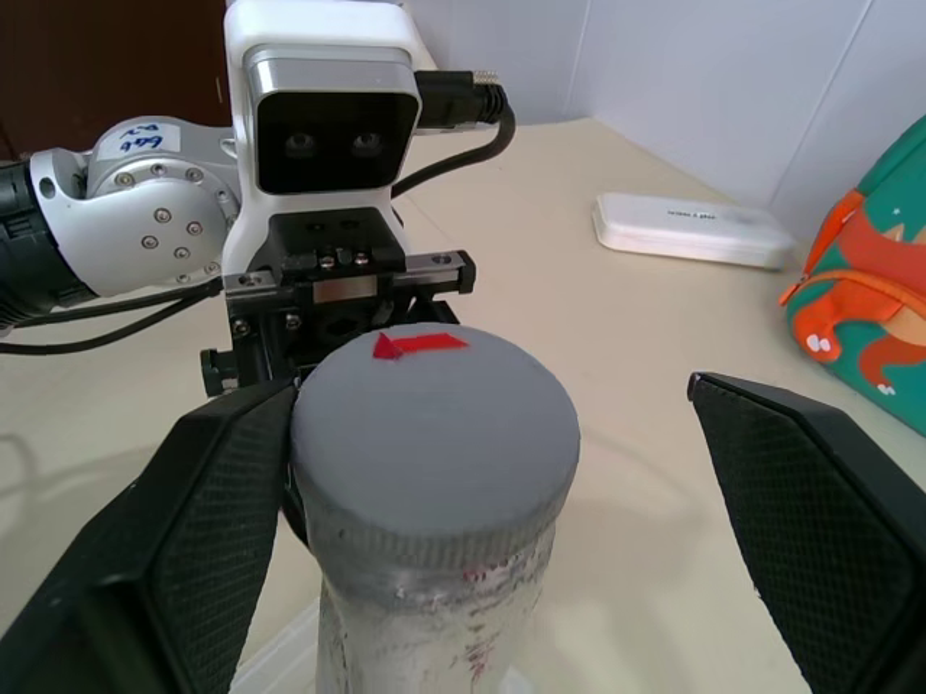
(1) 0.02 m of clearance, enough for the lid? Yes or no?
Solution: no
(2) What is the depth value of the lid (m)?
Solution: 0.090 m
